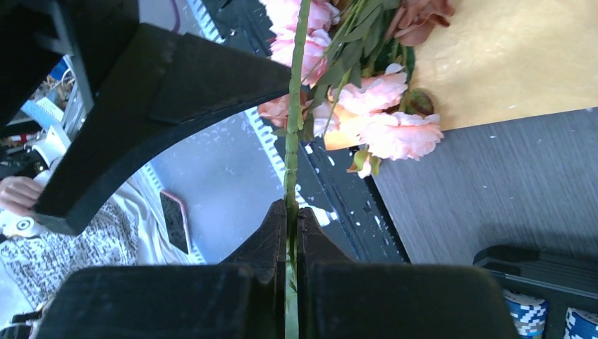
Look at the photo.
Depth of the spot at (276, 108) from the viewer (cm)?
about 26.2 centimetres
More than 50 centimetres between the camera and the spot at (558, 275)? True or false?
false
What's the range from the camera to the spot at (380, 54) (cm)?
about 27.3 centimetres
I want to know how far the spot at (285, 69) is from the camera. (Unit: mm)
about 157 millimetres
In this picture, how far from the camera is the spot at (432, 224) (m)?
about 0.335 metres
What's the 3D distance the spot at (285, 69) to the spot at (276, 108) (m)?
about 0.105 metres
